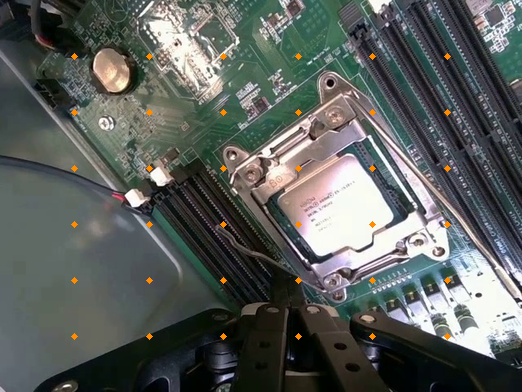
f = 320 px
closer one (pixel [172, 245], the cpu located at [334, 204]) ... The cpu located at [334, 204].
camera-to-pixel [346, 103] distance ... 0.13 m.
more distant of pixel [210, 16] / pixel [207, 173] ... Pixel [207, 173].
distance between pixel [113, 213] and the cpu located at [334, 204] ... 0.11 m.
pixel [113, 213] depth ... 0.17 m.
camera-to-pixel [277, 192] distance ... 0.16 m.
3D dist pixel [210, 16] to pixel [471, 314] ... 0.19 m.
